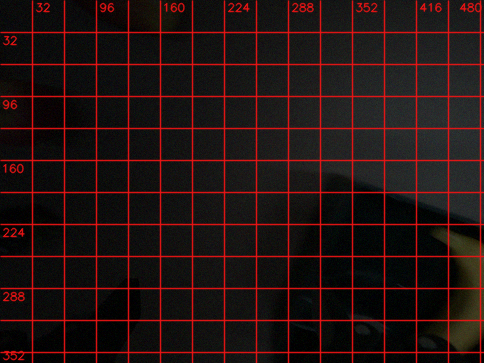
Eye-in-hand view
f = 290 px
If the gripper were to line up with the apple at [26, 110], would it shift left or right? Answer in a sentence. To bring the tool in line with the apple at [26, 110], nudge it left.
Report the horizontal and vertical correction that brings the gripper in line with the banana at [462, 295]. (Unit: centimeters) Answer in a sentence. To aim the arm at the banana at [462, 295], jog it 29 cm right and 10 cm down.
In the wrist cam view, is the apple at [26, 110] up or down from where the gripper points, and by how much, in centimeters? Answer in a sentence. In the eye-in-hand camera, the up/down gap between the gripper's aim and the apple at [26, 110] is 13 cm up.
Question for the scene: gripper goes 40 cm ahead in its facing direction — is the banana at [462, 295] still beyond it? No.
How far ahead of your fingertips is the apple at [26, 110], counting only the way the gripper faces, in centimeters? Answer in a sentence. In the gripper's forward direction, the gap from the tips to the apple at [26, 110] measures 14 cm.
